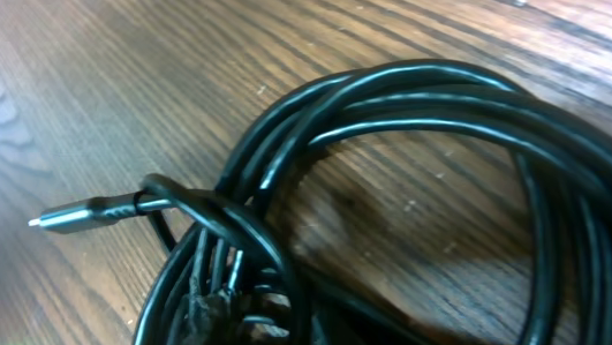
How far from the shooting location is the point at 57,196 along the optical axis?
18.5 centimetres

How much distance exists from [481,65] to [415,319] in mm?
61

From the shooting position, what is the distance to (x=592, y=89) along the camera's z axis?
78 mm

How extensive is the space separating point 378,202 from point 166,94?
0.097 metres

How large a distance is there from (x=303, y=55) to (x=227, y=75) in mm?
31

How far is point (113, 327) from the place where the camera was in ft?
0.490

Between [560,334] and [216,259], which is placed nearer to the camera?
[560,334]

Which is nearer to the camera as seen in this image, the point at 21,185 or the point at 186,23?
the point at 186,23

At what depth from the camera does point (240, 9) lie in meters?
0.130

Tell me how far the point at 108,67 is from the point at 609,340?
19.5 cm

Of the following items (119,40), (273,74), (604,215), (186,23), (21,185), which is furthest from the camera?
(21,185)

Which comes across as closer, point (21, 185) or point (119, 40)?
point (119, 40)

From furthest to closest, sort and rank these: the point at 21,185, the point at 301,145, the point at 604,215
the point at 21,185 > the point at 301,145 > the point at 604,215

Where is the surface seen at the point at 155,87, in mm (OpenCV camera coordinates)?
(-63, -35, 151)

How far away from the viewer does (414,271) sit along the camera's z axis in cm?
9.2

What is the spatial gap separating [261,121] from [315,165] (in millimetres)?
20

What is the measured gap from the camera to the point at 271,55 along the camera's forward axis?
12.1cm

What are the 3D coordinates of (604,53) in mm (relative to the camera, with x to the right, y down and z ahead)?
(59, -23, 78)

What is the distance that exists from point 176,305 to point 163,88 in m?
0.087

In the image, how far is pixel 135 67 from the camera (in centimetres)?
15.9

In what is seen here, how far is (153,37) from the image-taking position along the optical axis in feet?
0.506

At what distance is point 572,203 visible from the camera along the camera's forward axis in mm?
74

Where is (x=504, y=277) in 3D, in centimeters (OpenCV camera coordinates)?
(4.2, 2.2, 8.2)
